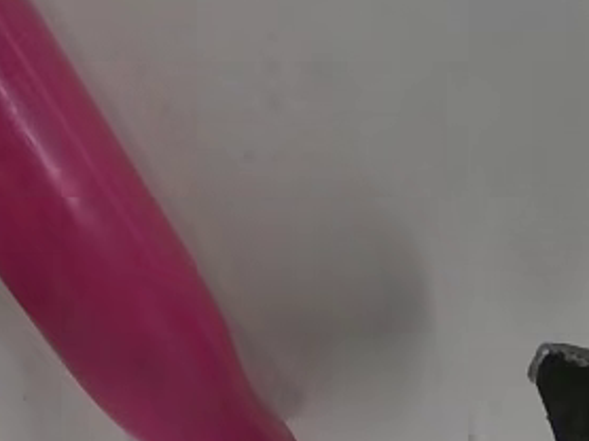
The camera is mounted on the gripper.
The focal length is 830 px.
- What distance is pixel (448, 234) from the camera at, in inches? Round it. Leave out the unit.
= 5
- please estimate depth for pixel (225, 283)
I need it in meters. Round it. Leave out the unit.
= 0.11
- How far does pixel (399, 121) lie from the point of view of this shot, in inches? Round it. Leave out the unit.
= 4
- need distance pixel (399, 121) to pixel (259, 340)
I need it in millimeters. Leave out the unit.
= 35
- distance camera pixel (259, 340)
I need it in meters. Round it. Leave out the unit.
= 0.12
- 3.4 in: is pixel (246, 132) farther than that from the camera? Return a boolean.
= True
